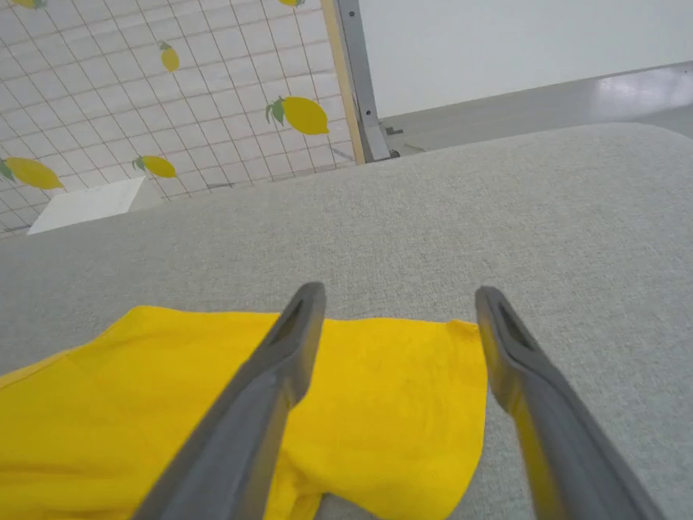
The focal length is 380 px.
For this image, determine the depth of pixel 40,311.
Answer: approx. 29.0 cm
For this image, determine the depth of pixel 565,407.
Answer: approx. 6.6 cm
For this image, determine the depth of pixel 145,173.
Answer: approx. 88.0 cm
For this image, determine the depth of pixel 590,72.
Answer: approx. 94.2 cm
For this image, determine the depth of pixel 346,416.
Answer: approx. 17.9 cm
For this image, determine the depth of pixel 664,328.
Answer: approx. 18.8 cm
